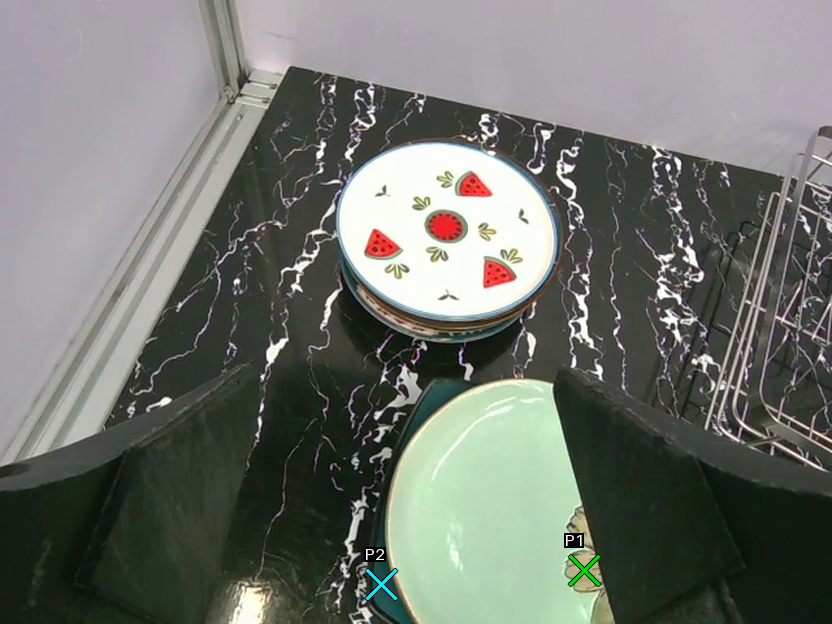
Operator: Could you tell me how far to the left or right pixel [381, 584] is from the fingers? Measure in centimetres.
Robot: 2.2 left
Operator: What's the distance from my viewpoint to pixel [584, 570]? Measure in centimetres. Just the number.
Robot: 34.3
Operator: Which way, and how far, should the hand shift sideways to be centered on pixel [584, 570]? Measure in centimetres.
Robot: 11.6 right
